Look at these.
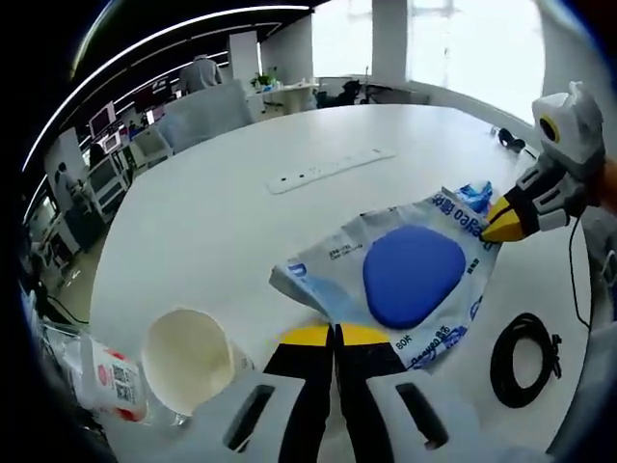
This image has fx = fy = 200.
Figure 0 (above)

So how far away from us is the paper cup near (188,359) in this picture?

4.3 in

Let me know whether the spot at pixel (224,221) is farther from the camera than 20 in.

No

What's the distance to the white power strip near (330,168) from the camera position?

14.8 in

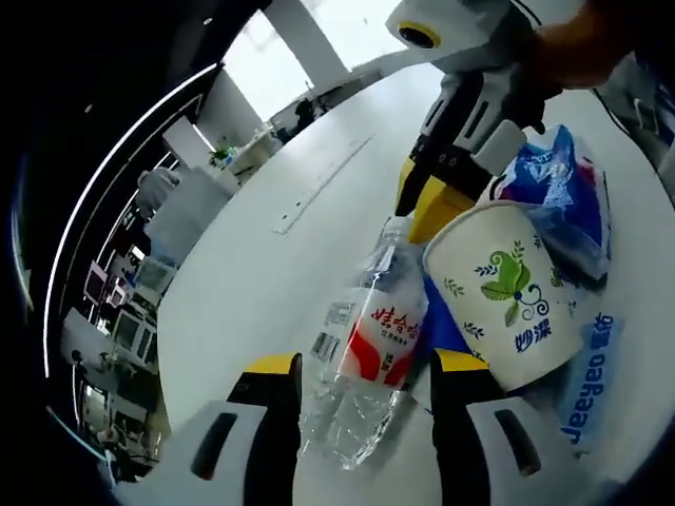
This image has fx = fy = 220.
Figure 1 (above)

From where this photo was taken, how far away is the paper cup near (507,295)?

2.9 in

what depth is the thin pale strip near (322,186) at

15.0 in

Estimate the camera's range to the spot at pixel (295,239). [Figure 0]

9.8 in

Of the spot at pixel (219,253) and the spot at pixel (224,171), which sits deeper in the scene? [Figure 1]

The spot at pixel (224,171)

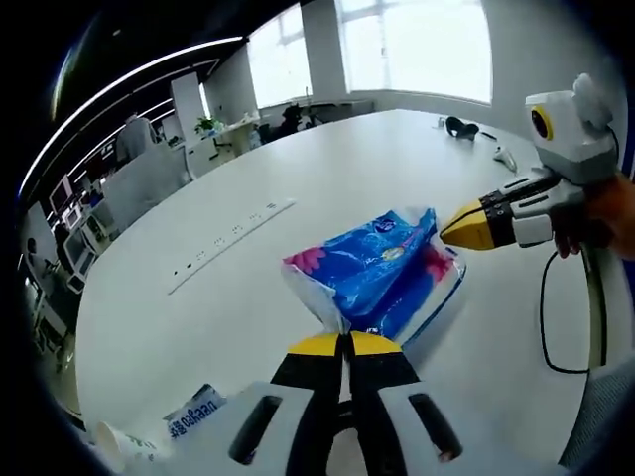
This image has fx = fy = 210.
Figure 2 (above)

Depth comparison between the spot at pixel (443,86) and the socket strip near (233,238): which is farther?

The spot at pixel (443,86)

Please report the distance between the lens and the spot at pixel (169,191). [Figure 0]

14.9 in

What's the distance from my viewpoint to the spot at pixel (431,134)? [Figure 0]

22.4 in

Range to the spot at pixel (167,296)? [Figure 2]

9.9 in

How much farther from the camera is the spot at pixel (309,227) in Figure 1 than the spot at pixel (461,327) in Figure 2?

5.4 in

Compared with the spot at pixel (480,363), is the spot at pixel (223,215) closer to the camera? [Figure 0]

No

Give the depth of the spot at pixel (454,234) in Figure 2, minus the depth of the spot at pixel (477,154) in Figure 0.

-12.8 in

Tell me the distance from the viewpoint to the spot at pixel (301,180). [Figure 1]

17.9 in

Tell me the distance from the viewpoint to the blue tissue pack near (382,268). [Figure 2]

5.8 in

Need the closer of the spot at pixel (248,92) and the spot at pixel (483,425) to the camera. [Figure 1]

The spot at pixel (483,425)

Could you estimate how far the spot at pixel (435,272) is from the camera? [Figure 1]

4.1 in

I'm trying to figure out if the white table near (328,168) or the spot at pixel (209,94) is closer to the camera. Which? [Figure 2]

The white table near (328,168)

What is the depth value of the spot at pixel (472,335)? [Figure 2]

6.6 in

